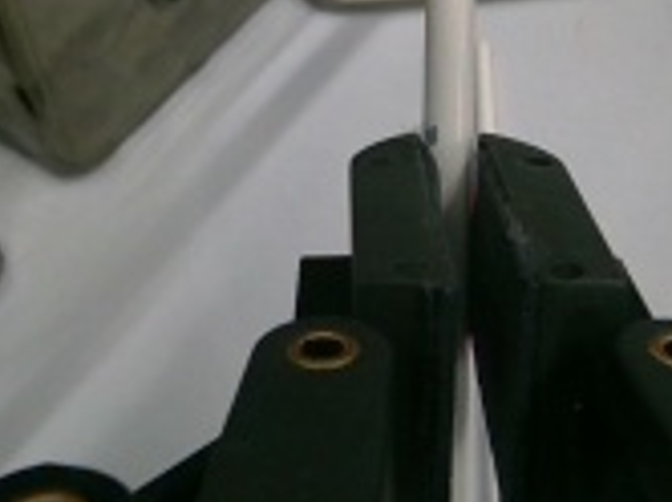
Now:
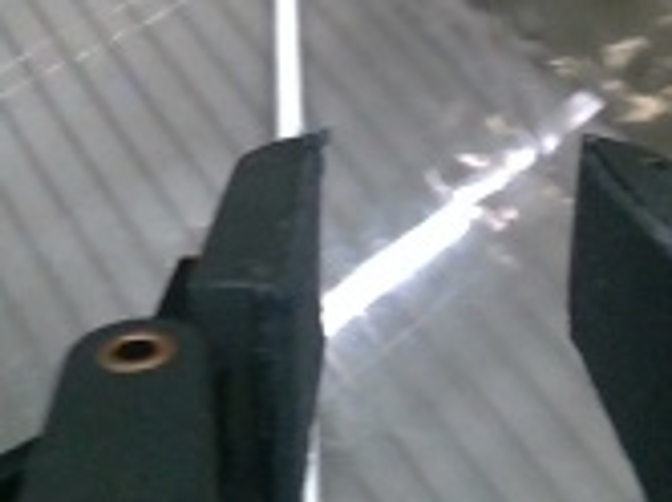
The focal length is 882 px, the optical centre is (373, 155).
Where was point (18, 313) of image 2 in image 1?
out of view
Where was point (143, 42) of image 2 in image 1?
out of view
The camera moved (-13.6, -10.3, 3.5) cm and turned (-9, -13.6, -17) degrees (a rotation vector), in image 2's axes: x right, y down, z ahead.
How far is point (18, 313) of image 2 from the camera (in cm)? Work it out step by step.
Same point in image 1: out of view, so can't triangulate
Depth ≈ 19.8 cm
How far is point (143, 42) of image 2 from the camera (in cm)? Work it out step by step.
Same point in image 1: out of view, so can't triangulate
Depth ≈ 23.0 cm
